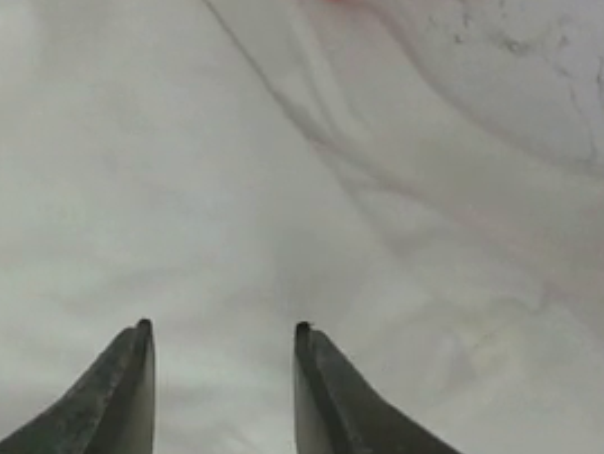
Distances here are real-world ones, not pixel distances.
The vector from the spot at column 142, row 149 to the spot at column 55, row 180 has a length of 2.6 cm.
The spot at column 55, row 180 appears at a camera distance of 23.4 cm.
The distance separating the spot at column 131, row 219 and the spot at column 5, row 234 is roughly 3.6 cm.
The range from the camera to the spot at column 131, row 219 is 23.1 cm.
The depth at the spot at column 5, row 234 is 23.4 cm.
